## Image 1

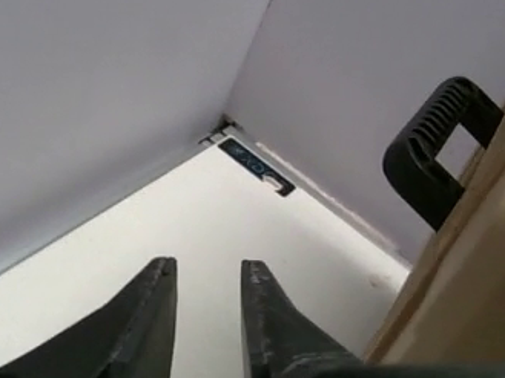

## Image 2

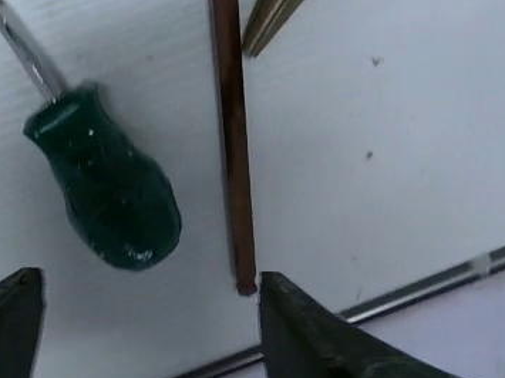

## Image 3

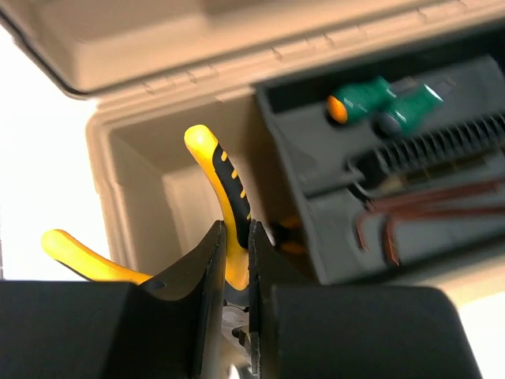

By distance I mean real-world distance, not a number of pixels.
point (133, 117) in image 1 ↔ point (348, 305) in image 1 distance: 30.6 cm.
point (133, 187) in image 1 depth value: 67.2 cm.
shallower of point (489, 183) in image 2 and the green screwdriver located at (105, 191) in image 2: The green screwdriver located at (105, 191) in image 2.
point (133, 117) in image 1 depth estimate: 62.7 cm.
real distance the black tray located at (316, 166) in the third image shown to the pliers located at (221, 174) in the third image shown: 19.4 cm.
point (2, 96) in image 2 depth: 17.0 cm.
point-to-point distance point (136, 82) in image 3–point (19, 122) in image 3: 31.5 cm.
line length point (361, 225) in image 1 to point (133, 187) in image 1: 28.9 cm.
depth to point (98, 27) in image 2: 17.1 cm.
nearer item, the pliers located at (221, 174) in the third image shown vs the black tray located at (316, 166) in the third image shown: The pliers.
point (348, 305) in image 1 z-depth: 65.6 cm.
